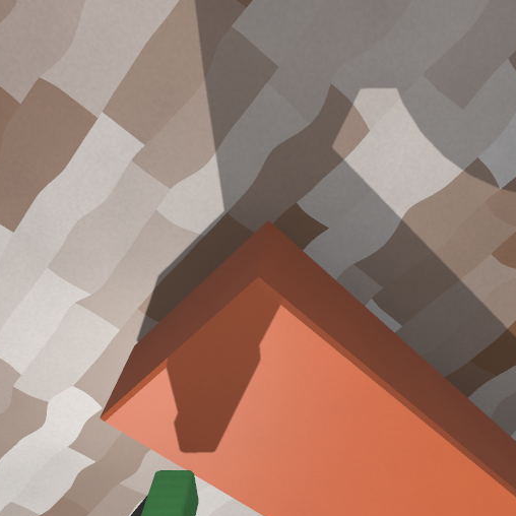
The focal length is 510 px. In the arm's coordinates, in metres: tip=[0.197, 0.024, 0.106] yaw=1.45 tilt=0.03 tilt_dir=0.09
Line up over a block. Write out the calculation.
Block: at (321, 414)
Going straight down, the gripper lands at: (362, 453)
Offset right in the picture ≈ -0.010 m
Offset up in the picture ≈ 0.012 m
Picture right, in the arm's axes = (cos(yaw), sin(yaw)) = (cos(1.45), sin(1.45)) = (0.121, 0.993)
Picture up, in the arm's axes = (-sin(yaw), cos(yaw)) = (-0.993, 0.121)
Move = offset right × picture right + offset up × picture up = -0.010 × (0.121, 0.993) + 0.012 × (-0.993, 0.121) = (-0.013, -0.008) m
Goal = tip + move = (0.197, 0.024) + (-0.013, -0.008) = (0.184, 0.016) m
Distance to move = √((-0.013)² + (-0.008)²) = 0.015 m
Lined up to begin with (within 0.02 m)? 0.015 < 0.02, so yes
